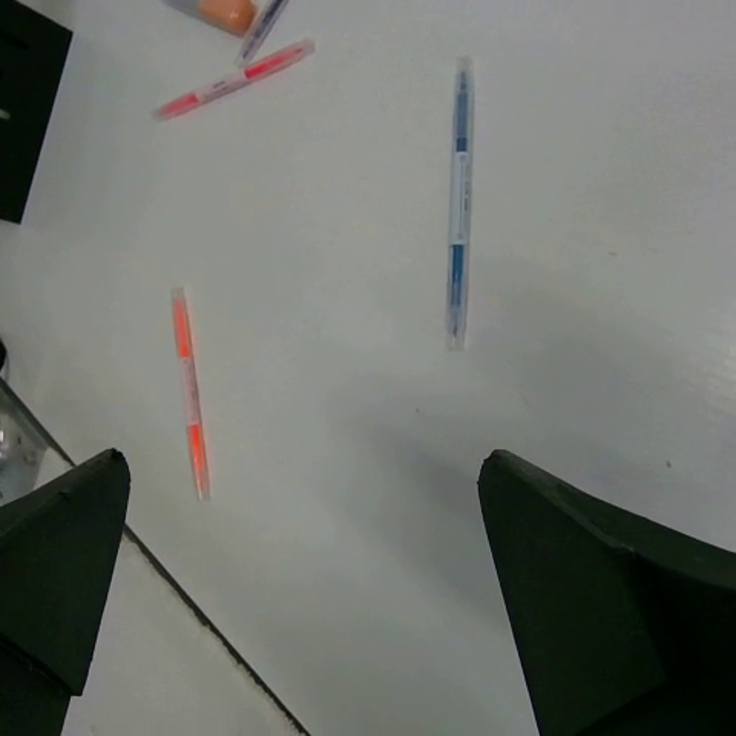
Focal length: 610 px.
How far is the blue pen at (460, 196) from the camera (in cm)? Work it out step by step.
Real size ~ 15.4 cm
Edge pixels: (455, 349), (466, 57)
Size in pixels = sqrt((466 - 455)**2 + (349 - 57)**2) = 292 px
Distance from the camera = focal length * real size / size in pixels = 610 * 15.4 / 292 = 32.2 cm
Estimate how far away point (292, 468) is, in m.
0.369
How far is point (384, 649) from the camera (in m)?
0.323
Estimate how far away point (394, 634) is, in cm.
32.0
